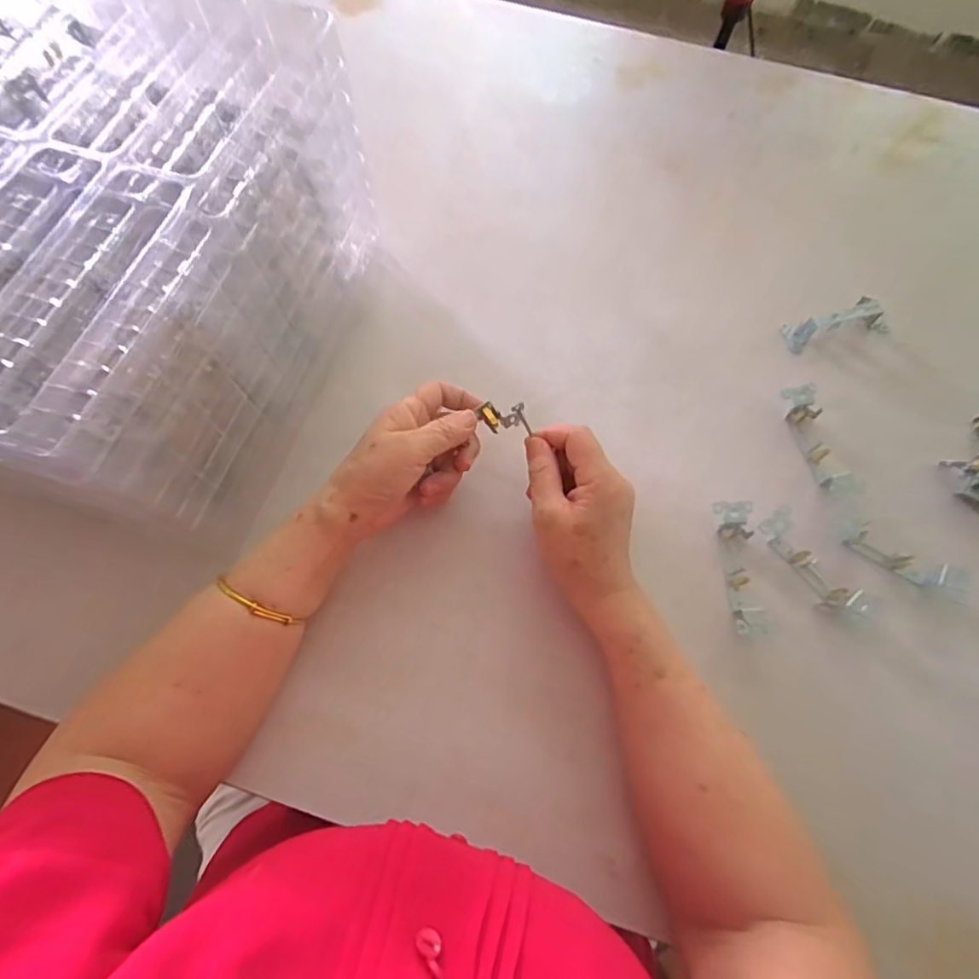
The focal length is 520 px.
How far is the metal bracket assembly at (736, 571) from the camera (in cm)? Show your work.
Edges: (732, 502), (747, 635)
Physical span ≈ 10.7 cm
Span in pixels = √((747 − 732)² + (635 − 502)²) = 134 px
Distance = focal length × physical span ÷ span in pixels = 520 × 10.7 ÷ 134 = 41.5 cm
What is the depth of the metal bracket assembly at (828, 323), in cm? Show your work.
Edges: (781, 336), (883, 312)
Physical span ≈ 10.1 cm
Span in pixels = √((883 − 781)² + (336 − 312)²) = 105 px
Distance = focal length × physical span ÷ span in pixels = 520 × 10.1 ÷ 105 = 50.0 cm
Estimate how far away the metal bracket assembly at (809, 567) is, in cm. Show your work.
Edges: (764, 519), (861, 618)
Physical span ≈ 11.2 cm
Span in pixels = √((861 − 764)² + (618 − 519)²) = 139 px
Distance = focal length × physical span ÷ span in pixels = 520 × 11.2 ÷ 139 = 41.9 cm
